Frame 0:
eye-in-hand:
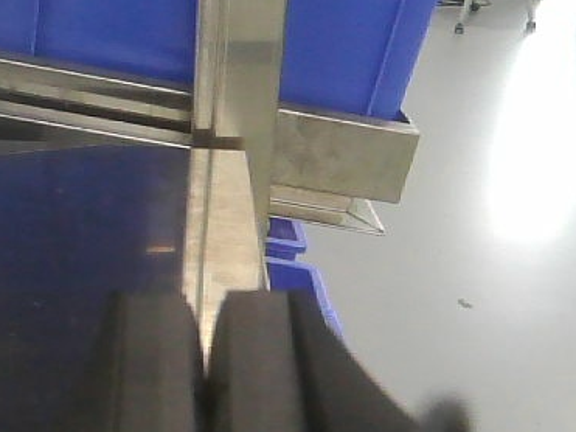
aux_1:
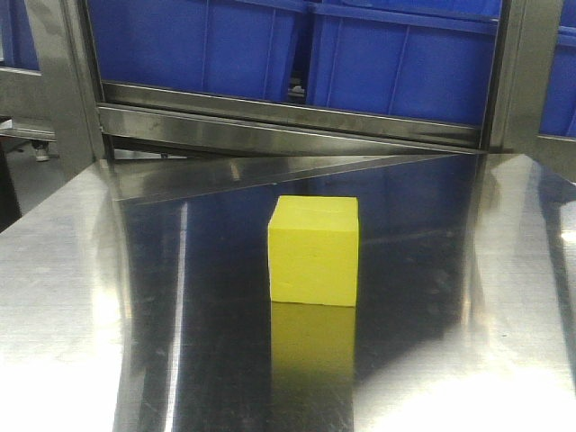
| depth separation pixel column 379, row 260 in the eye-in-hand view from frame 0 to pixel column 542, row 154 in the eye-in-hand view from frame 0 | 75.0 centimeters |
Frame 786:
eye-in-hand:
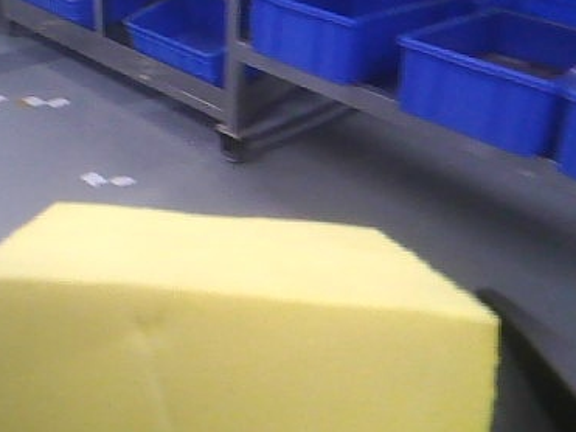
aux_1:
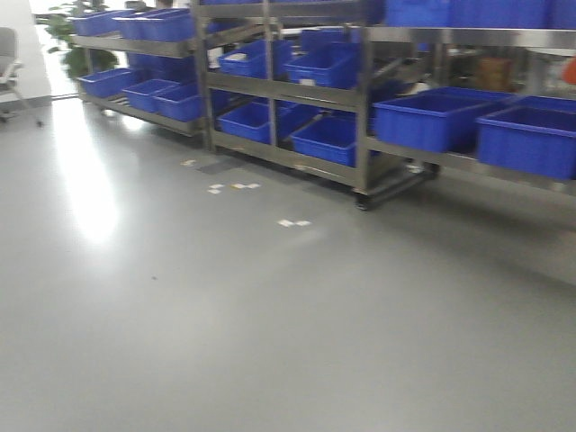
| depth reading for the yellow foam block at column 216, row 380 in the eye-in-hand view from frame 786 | 8.4 centimeters |
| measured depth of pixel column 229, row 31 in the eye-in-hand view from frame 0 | 53.2 centimeters |
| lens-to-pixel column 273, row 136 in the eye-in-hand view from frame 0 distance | 56.9 centimeters |
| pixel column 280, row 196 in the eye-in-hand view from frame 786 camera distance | 206.4 centimeters |
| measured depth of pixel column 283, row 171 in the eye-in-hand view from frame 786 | 217.5 centimeters |
